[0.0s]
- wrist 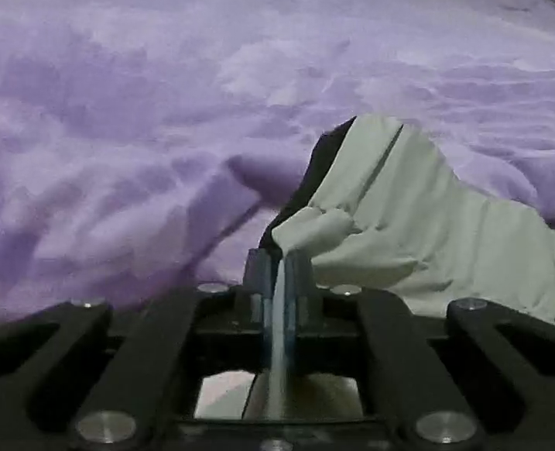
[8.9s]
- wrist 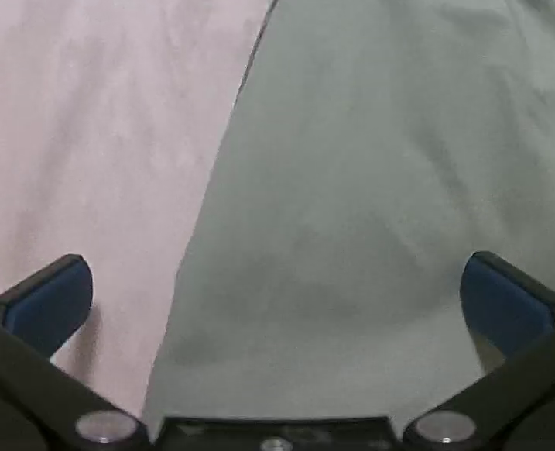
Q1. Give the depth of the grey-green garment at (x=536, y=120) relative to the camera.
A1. About 16.5 centimetres

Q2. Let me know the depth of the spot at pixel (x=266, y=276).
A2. About 14.8 centimetres

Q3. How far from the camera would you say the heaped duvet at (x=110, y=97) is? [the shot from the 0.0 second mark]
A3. About 46.8 centimetres

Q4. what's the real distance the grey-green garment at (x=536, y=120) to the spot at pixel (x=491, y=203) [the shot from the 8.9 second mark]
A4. About 3.4 centimetres

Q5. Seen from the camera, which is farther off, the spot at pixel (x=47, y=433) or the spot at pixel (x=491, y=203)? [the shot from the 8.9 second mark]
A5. The spot at pixel (x=491, y=203)

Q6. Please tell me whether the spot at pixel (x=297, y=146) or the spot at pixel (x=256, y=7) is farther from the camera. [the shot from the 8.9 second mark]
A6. The spot at pixel (x=256, y=7)

